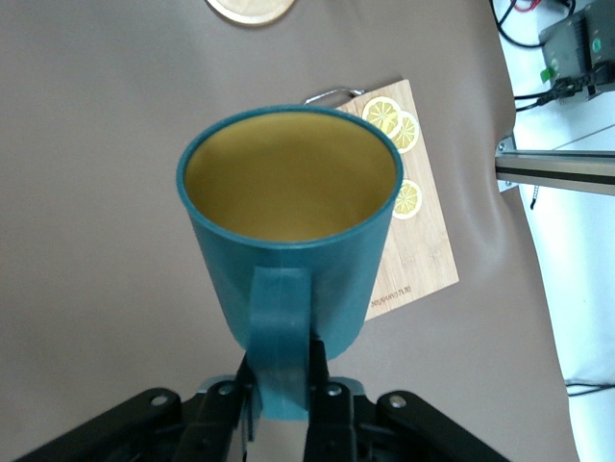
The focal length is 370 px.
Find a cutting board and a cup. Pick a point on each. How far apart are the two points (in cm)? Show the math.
Cutting board: pixel (417, 265), depth: about 59.3 cm
Cup: pixel (289, 188), depth: about 18.4 cm
Offset in the image plane: about 19.4 cm
Depth offset = 59.3 - 18.4 = 40.9 cm
Distance = sqrt(offset in the image plane^2 + depth offset^2) = sqrt(19.4^2 + 40.9^2) = 45.3 cm
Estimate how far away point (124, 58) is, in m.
0.47
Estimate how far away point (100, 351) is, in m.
0.55
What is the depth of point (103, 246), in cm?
51.4
